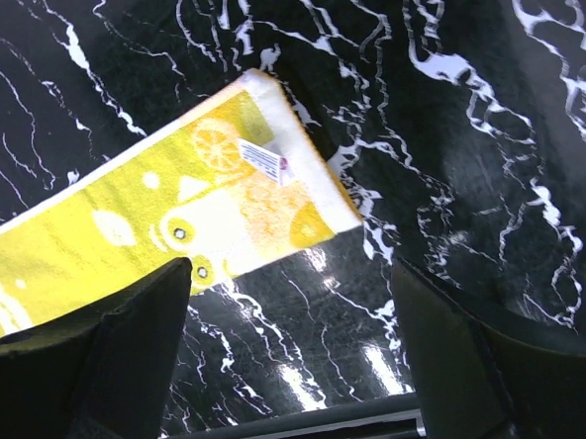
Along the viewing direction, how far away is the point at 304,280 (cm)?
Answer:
I'd estimate 30.3 cm.
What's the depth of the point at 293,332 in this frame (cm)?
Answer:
Approximately 32.9 cm.
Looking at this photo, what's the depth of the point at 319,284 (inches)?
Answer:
Estimated at 11.9 in.
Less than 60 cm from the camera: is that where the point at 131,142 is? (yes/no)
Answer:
yes
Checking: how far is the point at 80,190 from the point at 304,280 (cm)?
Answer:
About 19.2 cm.
